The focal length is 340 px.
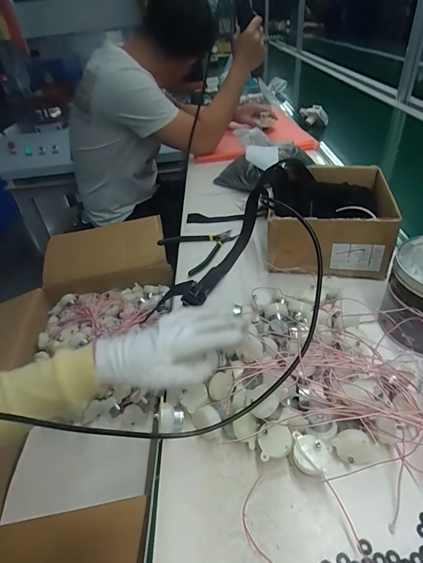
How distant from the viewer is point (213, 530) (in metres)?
0.301

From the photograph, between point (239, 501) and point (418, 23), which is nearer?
point (239, 501)

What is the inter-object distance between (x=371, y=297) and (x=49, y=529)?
51.1 centimetres

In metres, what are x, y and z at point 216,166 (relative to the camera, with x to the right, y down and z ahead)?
(0.014, -0.314, 0.941)

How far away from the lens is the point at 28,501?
0.488 meters

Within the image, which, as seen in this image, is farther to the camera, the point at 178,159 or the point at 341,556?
the point at 178,159

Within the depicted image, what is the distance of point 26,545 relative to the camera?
0.380m

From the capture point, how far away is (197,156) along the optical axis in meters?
1.024

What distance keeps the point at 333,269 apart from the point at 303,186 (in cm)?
17.1

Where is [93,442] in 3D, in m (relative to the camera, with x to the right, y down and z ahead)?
(-0.183, 0.250, 0.535)

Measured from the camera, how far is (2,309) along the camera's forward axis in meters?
0.696

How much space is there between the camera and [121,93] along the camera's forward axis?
81.8cm

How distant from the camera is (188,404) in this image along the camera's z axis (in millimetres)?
376

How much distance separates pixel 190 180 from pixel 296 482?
0.806 metres

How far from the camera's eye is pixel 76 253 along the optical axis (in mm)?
802

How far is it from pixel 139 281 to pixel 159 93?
51.5cm

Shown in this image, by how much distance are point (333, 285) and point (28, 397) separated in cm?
41.3

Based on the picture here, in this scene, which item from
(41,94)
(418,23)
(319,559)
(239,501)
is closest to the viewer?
(319,559)

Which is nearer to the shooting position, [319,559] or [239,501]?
[319,559]

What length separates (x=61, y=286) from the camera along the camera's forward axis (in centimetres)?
69.6

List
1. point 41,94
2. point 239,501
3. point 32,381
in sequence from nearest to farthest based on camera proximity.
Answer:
point 239,501
point 32,381
point 41,94

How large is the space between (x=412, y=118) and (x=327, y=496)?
4.967ft

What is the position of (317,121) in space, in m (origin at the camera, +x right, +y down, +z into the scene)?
(0.363, -0.547, 1.179)
